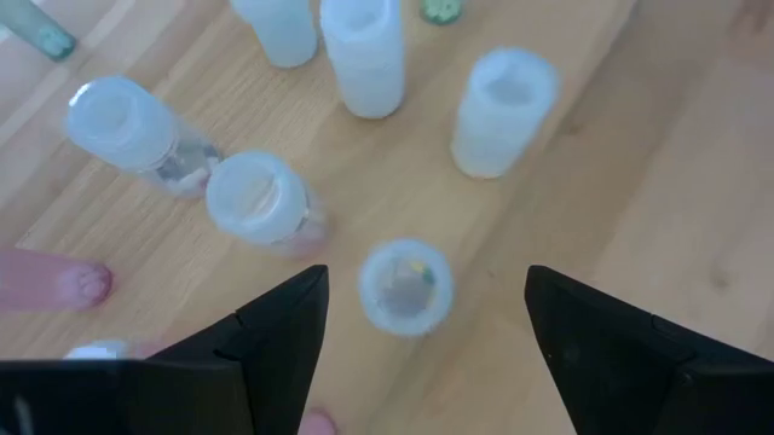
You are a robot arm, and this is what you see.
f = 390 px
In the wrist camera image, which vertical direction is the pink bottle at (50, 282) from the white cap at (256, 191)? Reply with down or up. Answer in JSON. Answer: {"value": "down"}
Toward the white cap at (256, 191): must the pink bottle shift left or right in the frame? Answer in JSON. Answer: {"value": "right"}
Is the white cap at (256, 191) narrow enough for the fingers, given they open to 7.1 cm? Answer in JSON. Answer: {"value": true}
